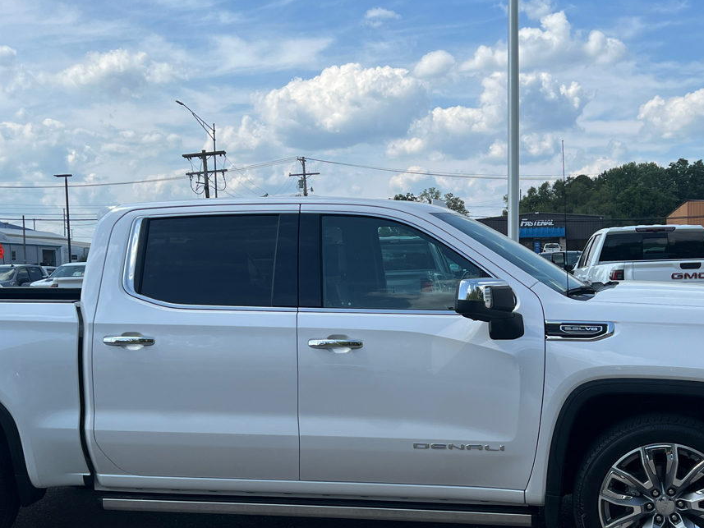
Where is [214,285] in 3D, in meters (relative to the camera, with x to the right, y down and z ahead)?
(-0.70, 0.11, 4.88)

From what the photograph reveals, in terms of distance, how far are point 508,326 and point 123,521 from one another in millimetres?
2894

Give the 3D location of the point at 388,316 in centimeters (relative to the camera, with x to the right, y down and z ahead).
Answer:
(17, 26, 460)

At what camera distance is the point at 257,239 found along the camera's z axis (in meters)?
4.91

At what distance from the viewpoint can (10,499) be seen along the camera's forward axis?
5.04 meters

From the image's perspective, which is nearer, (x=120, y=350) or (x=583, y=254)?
(x=120, y=350)

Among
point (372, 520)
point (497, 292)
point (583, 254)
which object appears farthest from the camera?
point (583, 254)

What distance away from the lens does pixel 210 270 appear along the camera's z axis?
491 cm

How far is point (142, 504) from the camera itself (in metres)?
4.91

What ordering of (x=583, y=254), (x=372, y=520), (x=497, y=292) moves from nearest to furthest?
(x=497, y=292), (x=372, y=520), (x=583, y=254)

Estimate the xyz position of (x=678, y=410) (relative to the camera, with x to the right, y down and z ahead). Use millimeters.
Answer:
(1551, 696, 4467)

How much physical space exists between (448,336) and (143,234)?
1.72 m

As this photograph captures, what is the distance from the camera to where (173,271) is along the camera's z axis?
195 inches

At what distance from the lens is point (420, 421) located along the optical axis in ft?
14.7

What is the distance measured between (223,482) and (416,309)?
1.31m

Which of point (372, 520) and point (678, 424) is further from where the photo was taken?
point (372, 520)

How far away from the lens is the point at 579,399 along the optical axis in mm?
4342

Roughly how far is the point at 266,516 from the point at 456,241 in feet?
6.57

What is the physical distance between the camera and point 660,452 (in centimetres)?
433

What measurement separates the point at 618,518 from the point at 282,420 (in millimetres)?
1659

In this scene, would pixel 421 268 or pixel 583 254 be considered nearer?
pixel 421 268

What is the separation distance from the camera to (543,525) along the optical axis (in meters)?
5.12

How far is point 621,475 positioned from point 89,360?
266 centimetres
